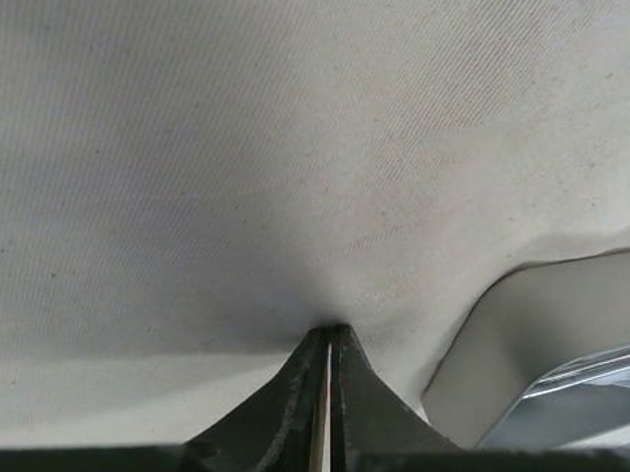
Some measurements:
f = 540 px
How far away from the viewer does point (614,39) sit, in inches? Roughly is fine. 4 inches
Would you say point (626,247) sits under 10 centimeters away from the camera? no
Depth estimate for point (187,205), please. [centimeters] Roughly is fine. 10 centimeters
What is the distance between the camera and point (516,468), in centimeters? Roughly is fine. 3 centimeters
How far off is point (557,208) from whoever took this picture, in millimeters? 126 millimeters
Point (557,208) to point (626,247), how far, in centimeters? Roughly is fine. 4 centimeters
